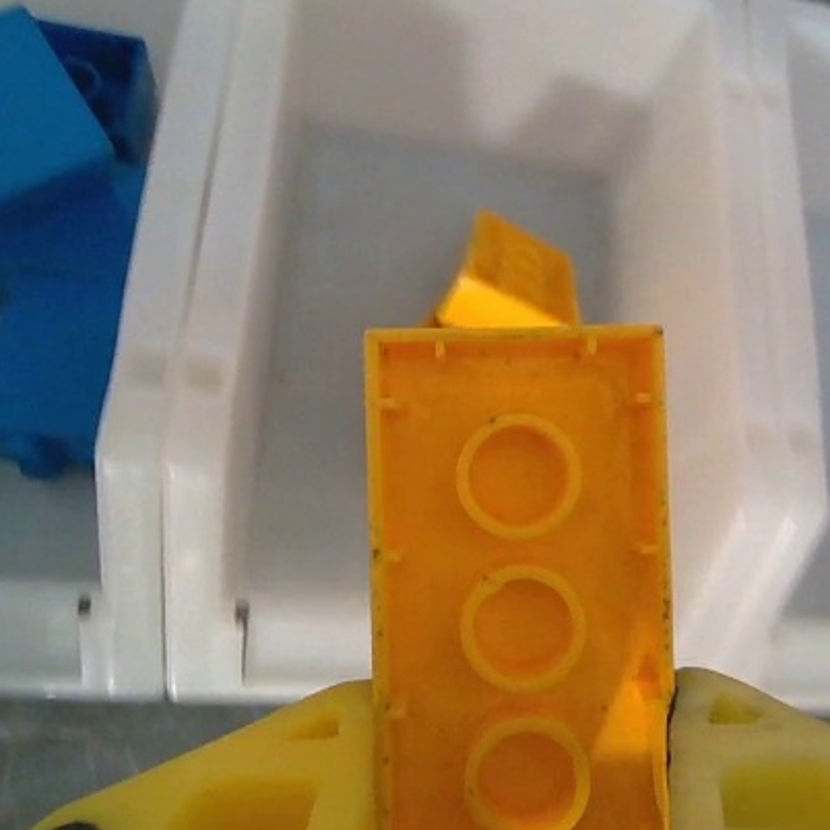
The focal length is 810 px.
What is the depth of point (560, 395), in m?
0.085
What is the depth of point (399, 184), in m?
0.253
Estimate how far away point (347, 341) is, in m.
0.234
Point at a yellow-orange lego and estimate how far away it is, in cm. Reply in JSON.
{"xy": [519, 453], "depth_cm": 8.4}
